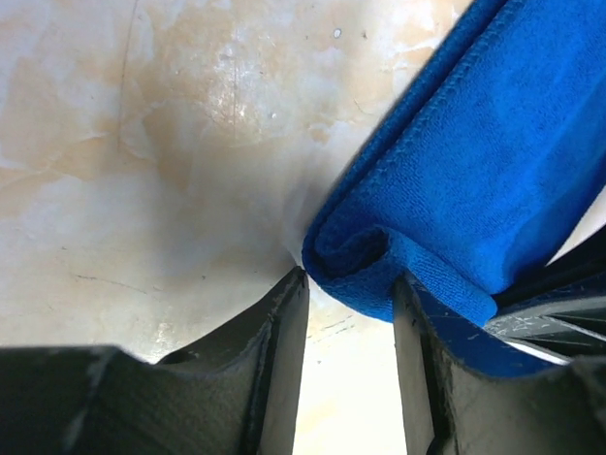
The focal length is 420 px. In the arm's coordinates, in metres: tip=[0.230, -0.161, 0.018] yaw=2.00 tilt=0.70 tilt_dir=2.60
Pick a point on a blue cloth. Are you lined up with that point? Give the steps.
Blue cloth: pixel (502, 142)
Spot straight below the gripper: (348, 276)
Offset right in the image ≈ 0.074 m
Offset up in the image ≈ 0.037 m
Image right, in the arm's axes = (cos(yaw), sin(yaw)) = (cos(2.00), sin(2.00)) = (-0.416, 0.909)
Image up, in the arm's axes = (-sin(yaw), cos(yaw)) = (-0.909, -0.416)
Move = offset right * image right + offset up * image up = 0.074 * (-0.416, 0.909) + 0.037 * (-0.909, -0.416) = (-0.064, 0.052) m
New position = tip + move = (0.230, -0.161) + (-0.064, 0.052) = (0.166, -0.109) m
Distance to move = sqrt((-0.064)^2 + 0.052^2) = 0.082 m
Lined up (within 0.02 m)? 0.082 >= 0.02, so no
